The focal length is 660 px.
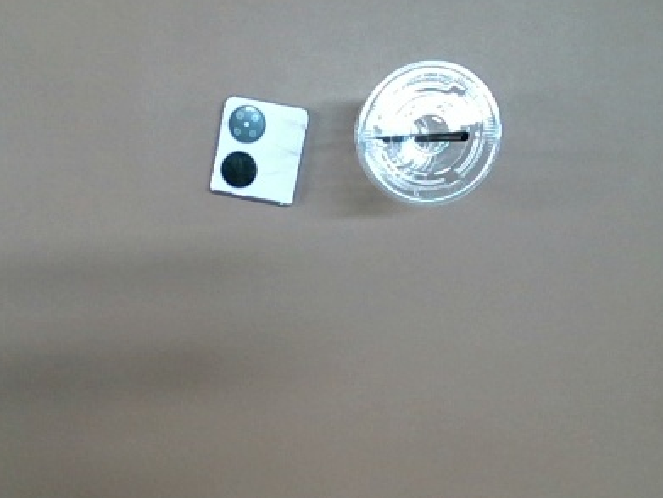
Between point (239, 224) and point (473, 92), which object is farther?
point (239, 224)

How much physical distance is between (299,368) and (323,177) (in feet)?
0.594

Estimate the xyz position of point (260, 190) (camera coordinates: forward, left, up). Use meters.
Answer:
(0.584, 0.064, 0.052)

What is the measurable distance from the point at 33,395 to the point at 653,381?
1.955 feet

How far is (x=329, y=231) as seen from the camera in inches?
23.85

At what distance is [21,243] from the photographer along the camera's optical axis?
0.586m

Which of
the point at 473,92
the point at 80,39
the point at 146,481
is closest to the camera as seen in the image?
the point at 473,92

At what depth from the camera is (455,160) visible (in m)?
0.465

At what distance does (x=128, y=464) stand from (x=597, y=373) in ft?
1.515

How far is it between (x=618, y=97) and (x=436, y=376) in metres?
0.297

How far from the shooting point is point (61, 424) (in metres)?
0.611

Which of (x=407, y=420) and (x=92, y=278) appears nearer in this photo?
(x=92, y=278)

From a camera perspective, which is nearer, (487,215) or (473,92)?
(473,92)

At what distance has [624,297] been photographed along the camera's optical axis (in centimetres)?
63.3

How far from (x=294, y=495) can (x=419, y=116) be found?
0.391 m

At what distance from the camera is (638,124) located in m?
0.612

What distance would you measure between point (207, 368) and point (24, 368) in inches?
6.99

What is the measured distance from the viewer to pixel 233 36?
0.577 meters

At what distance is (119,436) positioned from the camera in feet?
2.024

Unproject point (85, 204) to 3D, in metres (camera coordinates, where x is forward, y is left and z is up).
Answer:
(0.586, 0.226, 0.041)

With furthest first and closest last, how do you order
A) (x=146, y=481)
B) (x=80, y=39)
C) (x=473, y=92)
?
(x=146, y=481) > (x=80, y=39) > (x=473, y=92)

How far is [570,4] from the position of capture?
0.594m

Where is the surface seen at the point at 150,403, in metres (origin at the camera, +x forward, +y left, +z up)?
(0.615, 0.175, -0.150)
